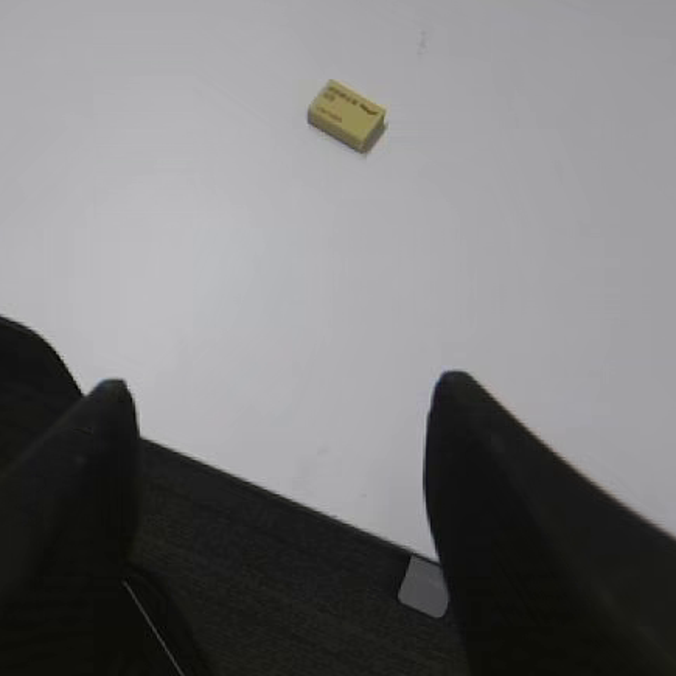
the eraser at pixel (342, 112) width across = 24 mm
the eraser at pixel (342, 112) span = 35 mm
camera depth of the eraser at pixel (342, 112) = 360 mm
